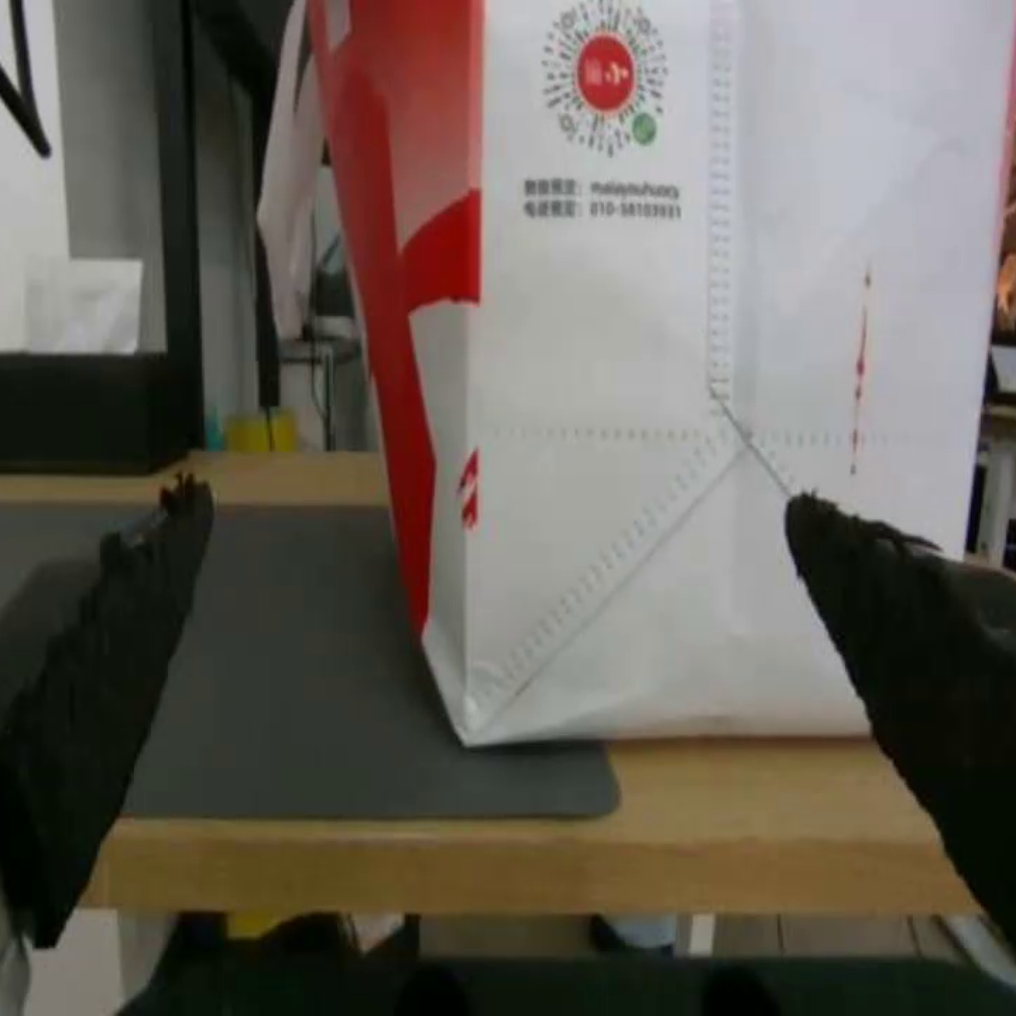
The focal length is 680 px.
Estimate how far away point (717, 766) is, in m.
0.276
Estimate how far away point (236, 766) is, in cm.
27.5
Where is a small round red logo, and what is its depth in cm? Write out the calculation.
Position in the image: (604, 72)
Edge pixels: (576, 74), (635, 74)
Span in pixels = 635 - 576 = 59 px
Actual span ~ 2.2 cm
Depth = focal length * actual span / span in pixels = 680 * 2.2 / 59 = 25.4 cm
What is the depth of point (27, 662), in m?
0.074
